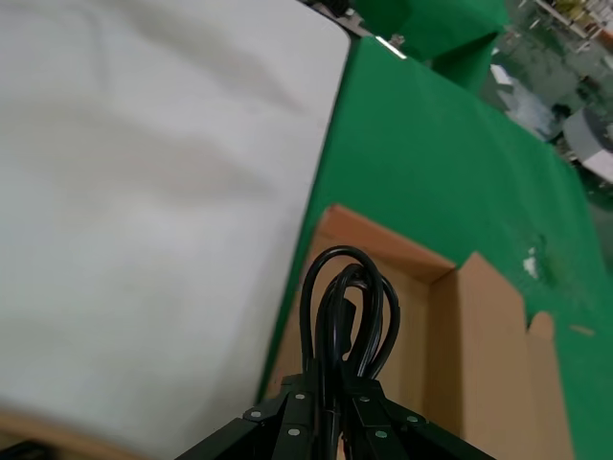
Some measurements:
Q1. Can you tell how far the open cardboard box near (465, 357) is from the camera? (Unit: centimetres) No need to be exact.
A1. 40cm

